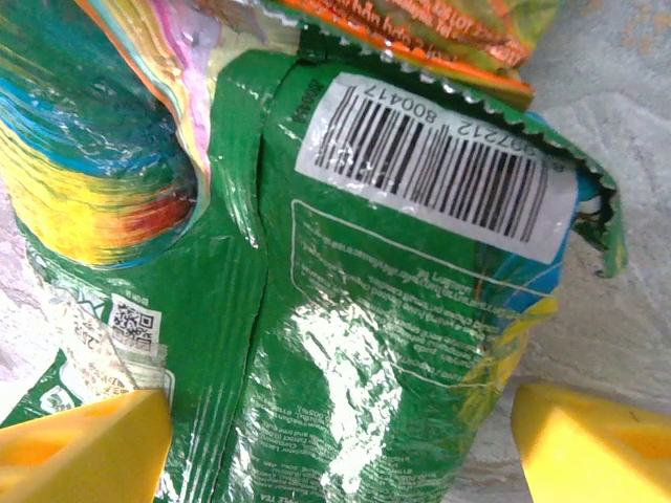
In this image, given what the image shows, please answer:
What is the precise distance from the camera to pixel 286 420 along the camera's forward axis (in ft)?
0.271

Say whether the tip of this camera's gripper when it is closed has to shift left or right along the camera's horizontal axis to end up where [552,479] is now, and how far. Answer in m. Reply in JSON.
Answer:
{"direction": "right", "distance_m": 0.041}

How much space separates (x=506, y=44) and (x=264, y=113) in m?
0.038

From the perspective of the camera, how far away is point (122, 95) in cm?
6.9

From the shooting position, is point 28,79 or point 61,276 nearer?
point 28,79

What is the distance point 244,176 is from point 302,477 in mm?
67

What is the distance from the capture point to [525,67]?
0.239ft

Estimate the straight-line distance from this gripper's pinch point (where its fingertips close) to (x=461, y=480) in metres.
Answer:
0.052

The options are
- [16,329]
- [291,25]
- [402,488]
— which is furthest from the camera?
[16,329]

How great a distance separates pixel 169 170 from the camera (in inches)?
2.91

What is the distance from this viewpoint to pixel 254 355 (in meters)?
0.080

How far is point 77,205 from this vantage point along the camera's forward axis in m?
0.077

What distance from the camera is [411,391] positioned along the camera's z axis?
0.069 meters

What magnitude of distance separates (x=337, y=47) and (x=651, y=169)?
6.0 centimetres

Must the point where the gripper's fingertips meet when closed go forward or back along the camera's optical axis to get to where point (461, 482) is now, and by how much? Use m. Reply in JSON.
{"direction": "forward", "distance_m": 0.024}

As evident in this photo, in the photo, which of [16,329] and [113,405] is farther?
[16,329]

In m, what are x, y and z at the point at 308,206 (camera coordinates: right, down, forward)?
(-0.004, -0.007, 0.060)

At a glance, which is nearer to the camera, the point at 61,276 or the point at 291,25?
the point at 291,25

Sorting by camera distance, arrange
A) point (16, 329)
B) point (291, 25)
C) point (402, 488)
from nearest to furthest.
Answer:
1. point (291, 25)
2. point (402, 488)
3. point (16, 329)

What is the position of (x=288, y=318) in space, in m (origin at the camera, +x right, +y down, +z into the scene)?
(-0.009, 0.012, 0.074)

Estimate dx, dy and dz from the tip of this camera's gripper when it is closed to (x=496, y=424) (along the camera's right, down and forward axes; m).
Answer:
(0.040, 0.010, 0.012)

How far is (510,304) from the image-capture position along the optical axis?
0.061 m

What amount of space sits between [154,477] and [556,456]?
0.270 ft

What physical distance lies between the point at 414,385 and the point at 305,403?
0.024 metres

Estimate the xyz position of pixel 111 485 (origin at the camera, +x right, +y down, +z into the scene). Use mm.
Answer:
(-40, 41, 72)

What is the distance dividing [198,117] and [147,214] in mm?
23

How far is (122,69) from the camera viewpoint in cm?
6.7
